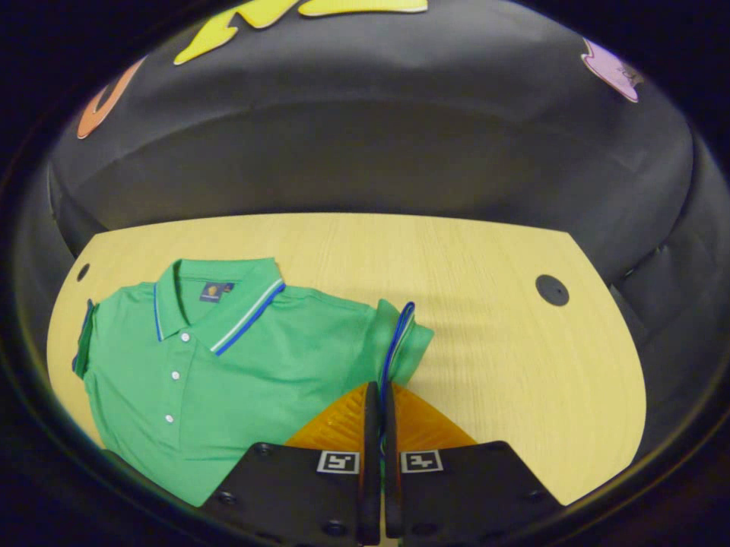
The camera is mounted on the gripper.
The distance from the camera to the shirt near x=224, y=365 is 17.4 centimeters.
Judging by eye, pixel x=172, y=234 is 31.5 centimeters from the camera.
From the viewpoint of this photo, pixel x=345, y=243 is 30.0 centimeters away.
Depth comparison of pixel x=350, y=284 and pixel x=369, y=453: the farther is pixel x=350, y=284.
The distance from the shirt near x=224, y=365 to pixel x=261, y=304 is 7.7 centimeters.
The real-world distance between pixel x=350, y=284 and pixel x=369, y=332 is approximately 6.8 centimeters.
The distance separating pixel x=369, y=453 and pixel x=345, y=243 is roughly 26.2 centimeters.
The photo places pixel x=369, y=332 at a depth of 20.3 centimeters.
